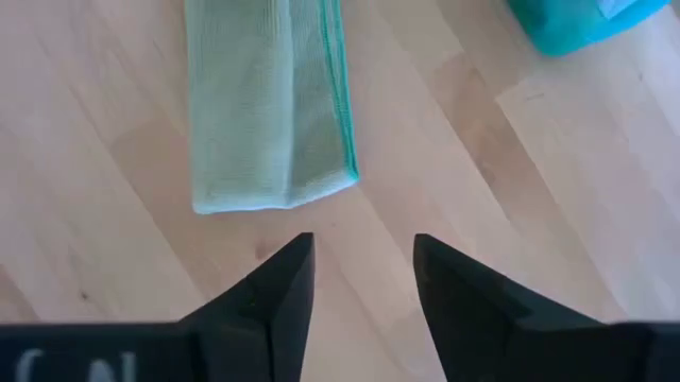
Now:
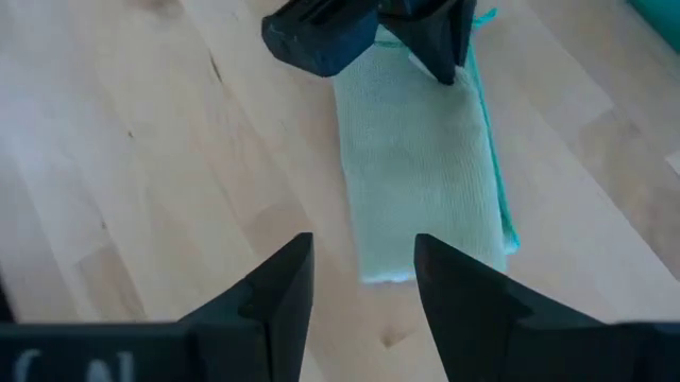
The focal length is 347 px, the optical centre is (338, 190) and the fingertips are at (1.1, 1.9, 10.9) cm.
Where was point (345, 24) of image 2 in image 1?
out of view
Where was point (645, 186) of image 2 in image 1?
[480, 121]
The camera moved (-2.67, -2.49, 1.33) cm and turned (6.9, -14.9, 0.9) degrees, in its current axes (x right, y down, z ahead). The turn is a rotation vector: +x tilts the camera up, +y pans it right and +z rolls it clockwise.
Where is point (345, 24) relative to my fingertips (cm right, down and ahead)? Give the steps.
Same point in image 1: out of view, so can't triangulate
Estimated depth: about 14.6 cm
Right of the camera = (x - centre x) * depth / focal length = (345 - 338) * 14.6 / 347 = 0.3 cm
Down from the camera = (y - centre y) * depth / focal length = (24 - 190) * 14.6 / 347 = -7.0 cm
From the fingertips = (right, down, depth) - fingertips = (0.3, -7.0, 14.6) - (1.1, 1.9, 10.9) = (-0.8, -8.9, 3.7) cm
Is that point where the fingertips would close? no
